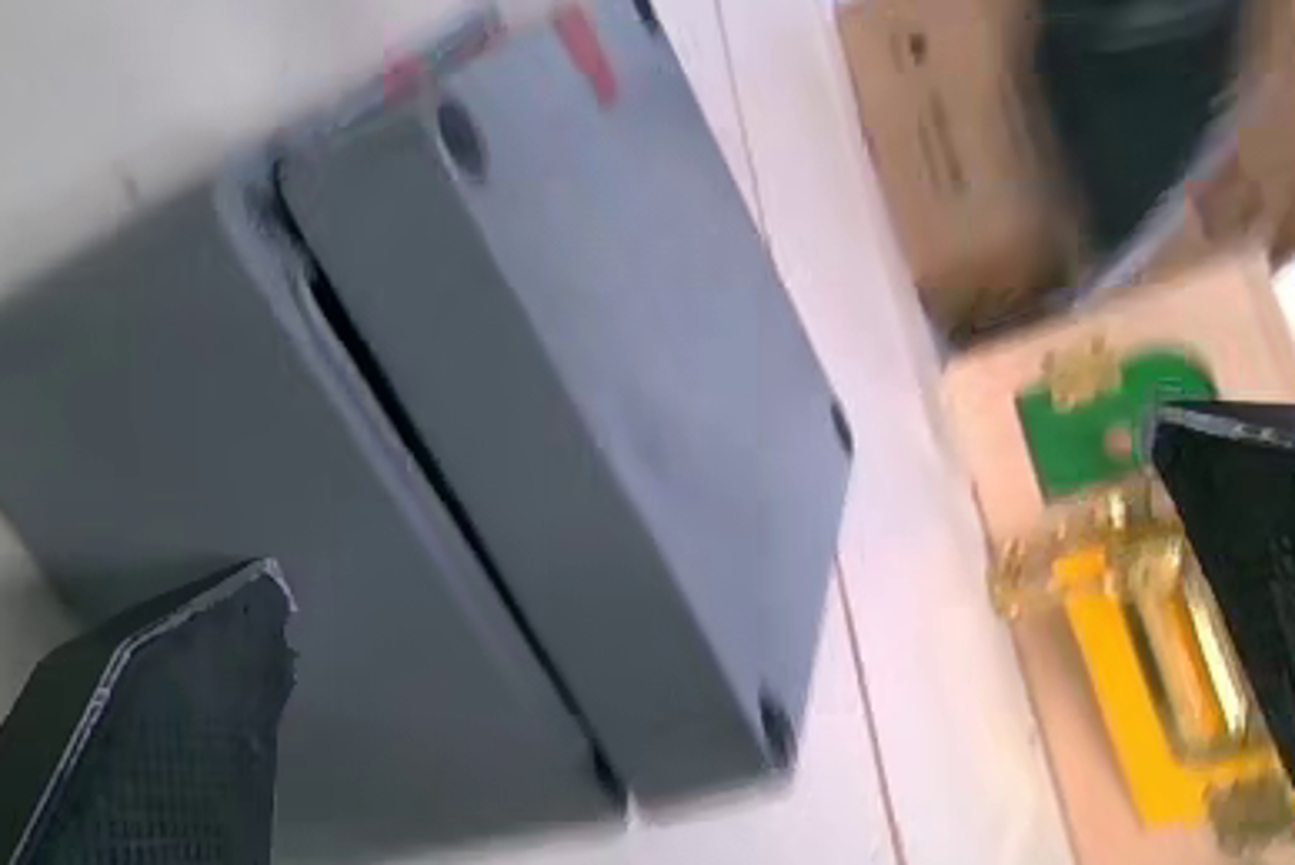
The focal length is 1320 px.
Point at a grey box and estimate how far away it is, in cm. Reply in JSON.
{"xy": [465, 355], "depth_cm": 9.8}
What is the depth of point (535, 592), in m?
0.10
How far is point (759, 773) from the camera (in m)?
0.11
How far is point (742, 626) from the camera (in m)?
0.11
